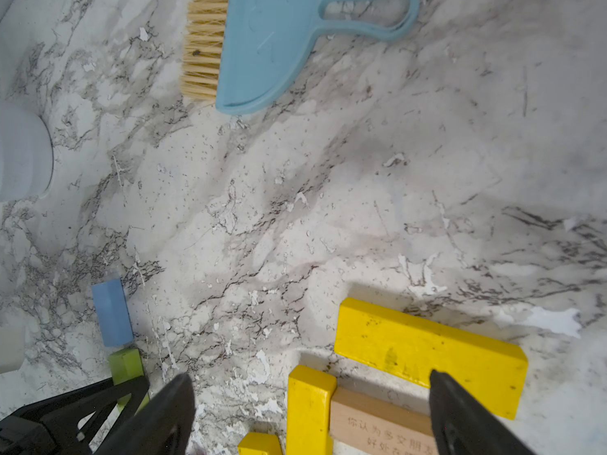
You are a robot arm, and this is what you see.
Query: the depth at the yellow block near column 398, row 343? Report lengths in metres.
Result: 0.149
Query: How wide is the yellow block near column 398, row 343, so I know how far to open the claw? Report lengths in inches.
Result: 1.3
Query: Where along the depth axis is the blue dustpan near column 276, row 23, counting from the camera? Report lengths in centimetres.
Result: 17.1
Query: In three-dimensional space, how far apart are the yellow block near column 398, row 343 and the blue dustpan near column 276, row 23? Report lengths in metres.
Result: 0.192
